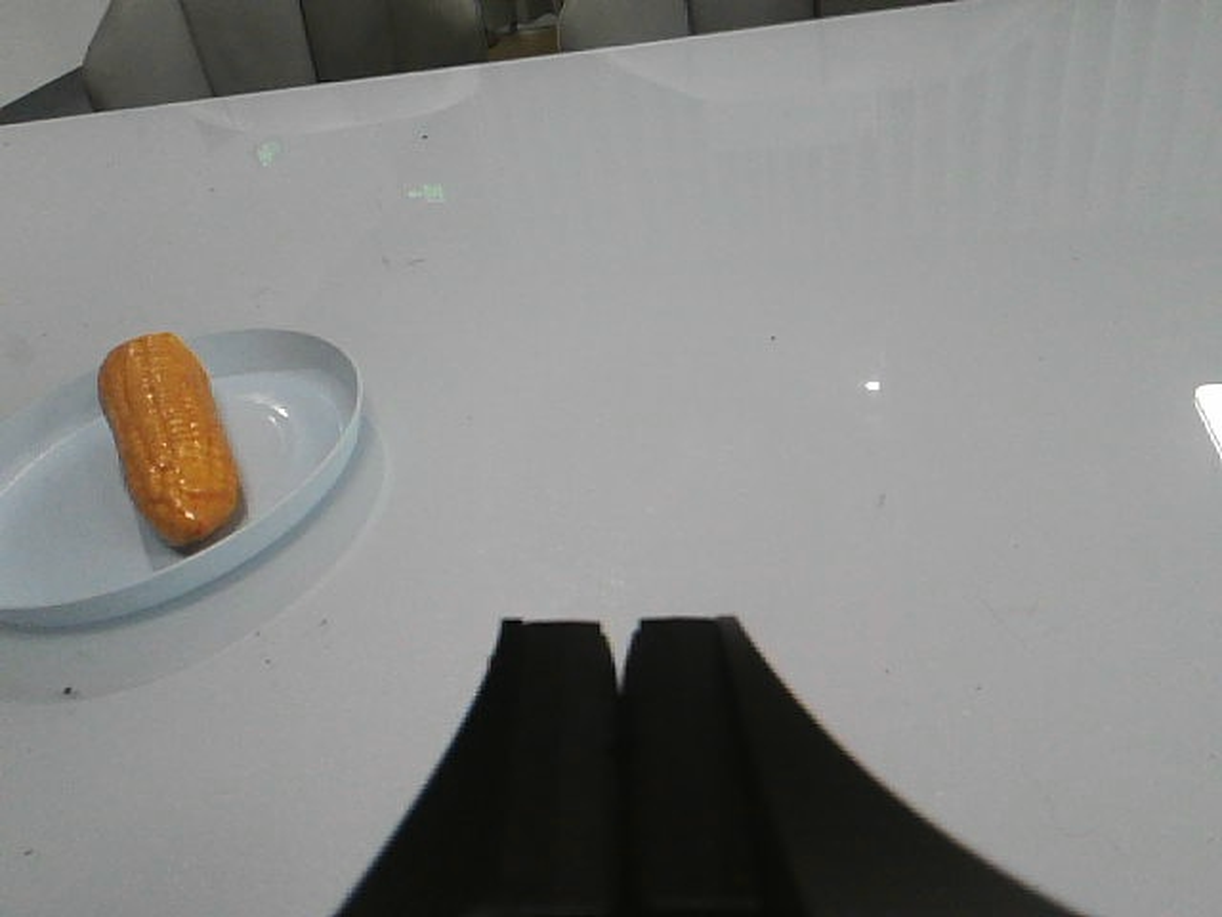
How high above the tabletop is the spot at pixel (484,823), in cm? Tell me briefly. Its height is 16.6cm.
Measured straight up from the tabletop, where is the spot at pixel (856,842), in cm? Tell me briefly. It's 16.6cm up.
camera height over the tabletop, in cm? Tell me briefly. It's 23.2cm up.
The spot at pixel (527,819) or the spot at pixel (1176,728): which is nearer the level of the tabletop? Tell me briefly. The spot at pixel (1176,728) is lower.
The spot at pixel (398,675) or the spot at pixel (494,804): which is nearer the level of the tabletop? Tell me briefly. It's the spot at pixel (398,675).
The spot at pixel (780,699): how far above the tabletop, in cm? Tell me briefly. Its height is 15.7cm.
